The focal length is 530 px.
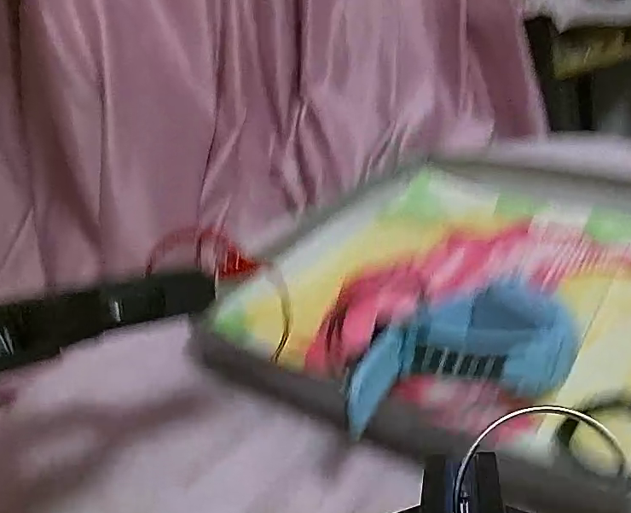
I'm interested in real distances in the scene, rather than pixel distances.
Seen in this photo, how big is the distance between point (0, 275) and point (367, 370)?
63.8 centimetres

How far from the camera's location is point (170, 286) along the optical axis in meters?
0.177

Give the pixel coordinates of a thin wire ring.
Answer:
[549, 434]

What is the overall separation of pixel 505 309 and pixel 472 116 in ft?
2.772

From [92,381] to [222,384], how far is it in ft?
0.313

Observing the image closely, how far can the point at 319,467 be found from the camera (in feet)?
0.647

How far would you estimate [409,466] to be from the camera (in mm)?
190

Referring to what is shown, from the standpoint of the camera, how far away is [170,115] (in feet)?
1.956

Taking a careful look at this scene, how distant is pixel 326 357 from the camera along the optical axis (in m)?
0.264

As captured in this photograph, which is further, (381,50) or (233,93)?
(381,50)

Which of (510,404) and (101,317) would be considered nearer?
(101,317)

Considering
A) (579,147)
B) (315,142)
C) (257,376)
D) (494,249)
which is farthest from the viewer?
(315,142)

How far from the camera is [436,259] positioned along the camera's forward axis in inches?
12.96

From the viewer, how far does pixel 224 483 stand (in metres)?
0.195

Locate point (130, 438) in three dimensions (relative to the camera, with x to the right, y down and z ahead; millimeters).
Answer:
(-93, 82, 233)

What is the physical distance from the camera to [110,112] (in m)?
0.484

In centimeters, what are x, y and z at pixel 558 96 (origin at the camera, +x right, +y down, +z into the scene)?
(47.0, -34.1, 95.3)

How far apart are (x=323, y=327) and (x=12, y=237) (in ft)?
1.774
